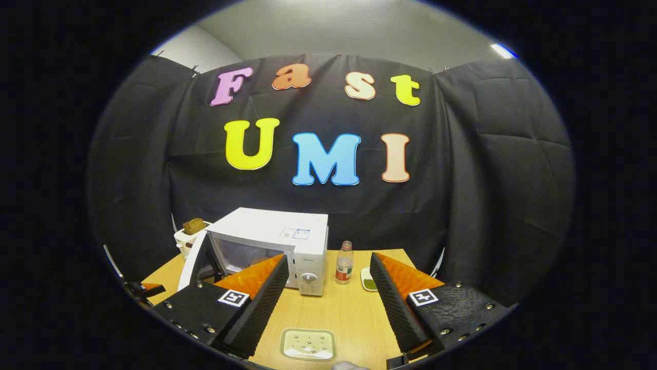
> The spot at (423,109) vs the spot at (246,260): is the first one farther from the camera?
Yes
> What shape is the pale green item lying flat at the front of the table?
It is a rectangle with rounded corners.
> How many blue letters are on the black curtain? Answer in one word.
One
> Answer this for the image: the bottle at (345,263) closer to the camera than the spot at (359,270)?
Yes
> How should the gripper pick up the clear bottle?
Close the jaws gently around its sides and keep it upright so it doesn't get crushed or tip over.
